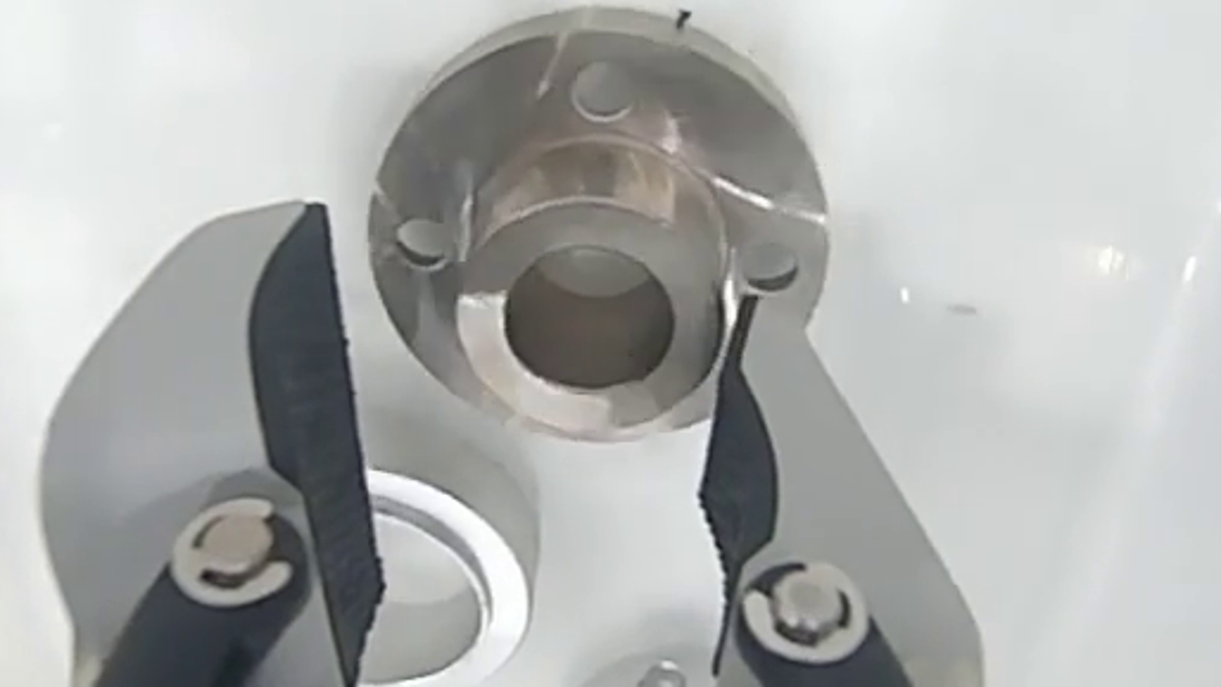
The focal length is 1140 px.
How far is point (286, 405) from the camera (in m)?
0.11
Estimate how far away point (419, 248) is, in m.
0.13
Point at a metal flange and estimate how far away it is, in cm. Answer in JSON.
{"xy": [597, 186], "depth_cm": 12.2}
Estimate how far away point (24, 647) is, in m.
0.21
